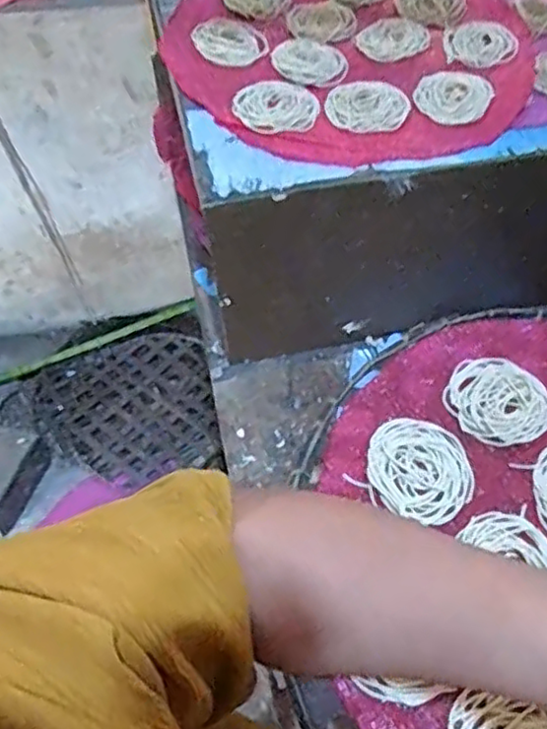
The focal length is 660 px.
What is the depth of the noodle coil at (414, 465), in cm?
44.0
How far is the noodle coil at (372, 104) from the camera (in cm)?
60.0
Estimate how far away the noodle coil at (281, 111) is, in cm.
59.0
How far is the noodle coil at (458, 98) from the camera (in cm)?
61.2
